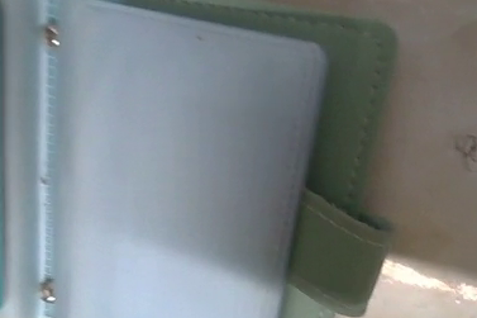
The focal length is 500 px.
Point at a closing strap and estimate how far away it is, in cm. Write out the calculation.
Position in the image: (340, 248)
Edges: (294, 240), (378, 273)
Size in pixels = sqrt((378 - 294)^2 + (273 - 240)^2) = 90 px
Actual size ≈ 1.9 cm
Distance = focal length * actual size / size in pixels = 500 * 1.9 / 90 = 10.6 cm
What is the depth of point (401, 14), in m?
0.099
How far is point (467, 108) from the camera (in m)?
0.101
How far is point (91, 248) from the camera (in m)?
0.127
